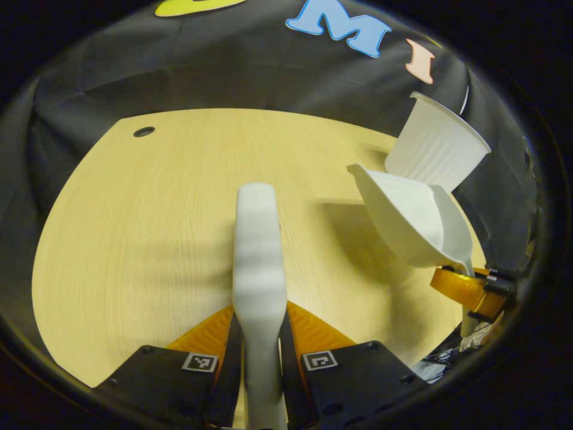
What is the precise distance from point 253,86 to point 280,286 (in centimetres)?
62.4

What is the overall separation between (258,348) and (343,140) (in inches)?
22.14

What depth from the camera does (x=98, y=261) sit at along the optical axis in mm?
140

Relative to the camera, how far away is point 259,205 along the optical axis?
150mm

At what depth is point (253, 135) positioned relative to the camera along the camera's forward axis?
397mm

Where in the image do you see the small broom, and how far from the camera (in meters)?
(258, 263), 0.121 meters

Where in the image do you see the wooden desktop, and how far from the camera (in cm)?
[145, 239], 18.3 cm

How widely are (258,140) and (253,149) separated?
0.048 metres

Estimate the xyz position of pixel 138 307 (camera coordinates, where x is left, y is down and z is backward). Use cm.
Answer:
(14.9, 11.1, -13.2)

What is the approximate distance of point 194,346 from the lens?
70 mm

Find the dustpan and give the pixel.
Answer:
[413,221]

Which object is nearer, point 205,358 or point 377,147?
point 205,358

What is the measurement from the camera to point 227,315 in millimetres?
114

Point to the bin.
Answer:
[437, 149]

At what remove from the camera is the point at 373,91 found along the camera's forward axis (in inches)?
20.71

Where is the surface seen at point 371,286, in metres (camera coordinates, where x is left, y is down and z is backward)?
(-0.118, 0.106, -0.223)

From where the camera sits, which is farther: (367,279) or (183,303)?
(367,279)

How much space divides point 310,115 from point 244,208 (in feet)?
1.980

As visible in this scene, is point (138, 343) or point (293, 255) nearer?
point (138, 343)

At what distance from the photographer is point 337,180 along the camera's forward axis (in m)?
0.354

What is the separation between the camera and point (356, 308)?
199mm
